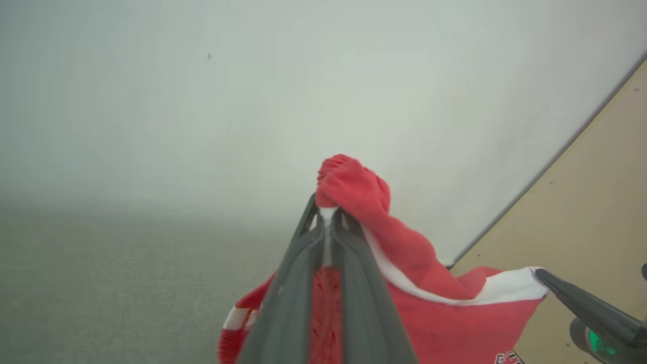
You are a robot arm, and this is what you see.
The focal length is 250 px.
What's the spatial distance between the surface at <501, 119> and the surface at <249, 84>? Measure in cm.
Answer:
My estimate is 77.9 cm.
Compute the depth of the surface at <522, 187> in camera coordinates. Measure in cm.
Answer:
Roughly 92.6 cm.
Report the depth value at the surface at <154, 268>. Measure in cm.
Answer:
32.7 cm from the camera.
